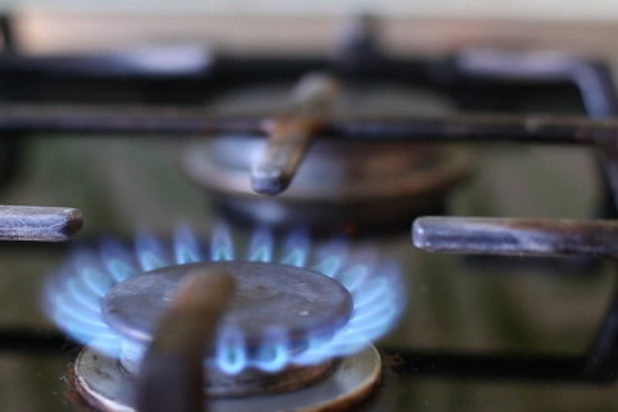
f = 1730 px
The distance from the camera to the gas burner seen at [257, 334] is 46 centimeters.
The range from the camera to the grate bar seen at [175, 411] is 41 centimeters.
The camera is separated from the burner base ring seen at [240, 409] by 46 centimeters.
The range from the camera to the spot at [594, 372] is 51 centimeters.
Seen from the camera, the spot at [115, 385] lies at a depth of 48 centimeters.
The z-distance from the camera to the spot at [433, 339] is 53 centimeters.
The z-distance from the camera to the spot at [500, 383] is 50 centimeters.
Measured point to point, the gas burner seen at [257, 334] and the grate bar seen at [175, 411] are 6 centimeters apart.
